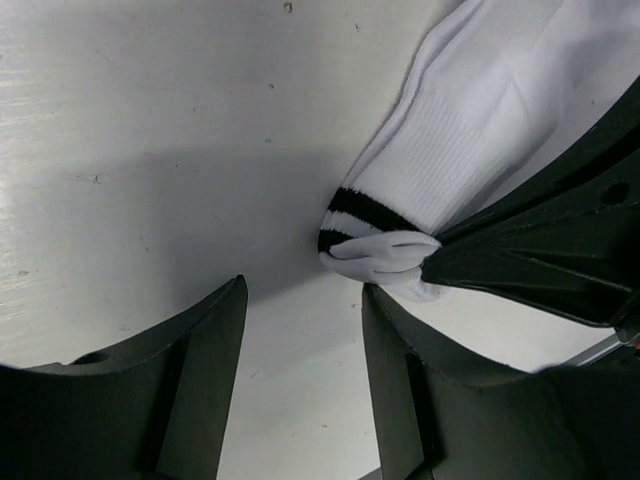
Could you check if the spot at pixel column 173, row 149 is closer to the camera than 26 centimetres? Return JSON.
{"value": true}
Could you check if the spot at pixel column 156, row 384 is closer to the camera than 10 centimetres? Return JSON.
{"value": true}
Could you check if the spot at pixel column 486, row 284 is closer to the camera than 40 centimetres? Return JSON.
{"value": true}
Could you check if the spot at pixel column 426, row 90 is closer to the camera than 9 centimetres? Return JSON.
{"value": false}
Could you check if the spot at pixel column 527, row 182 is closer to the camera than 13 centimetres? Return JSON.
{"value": false}
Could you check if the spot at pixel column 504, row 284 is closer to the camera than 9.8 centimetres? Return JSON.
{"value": false}
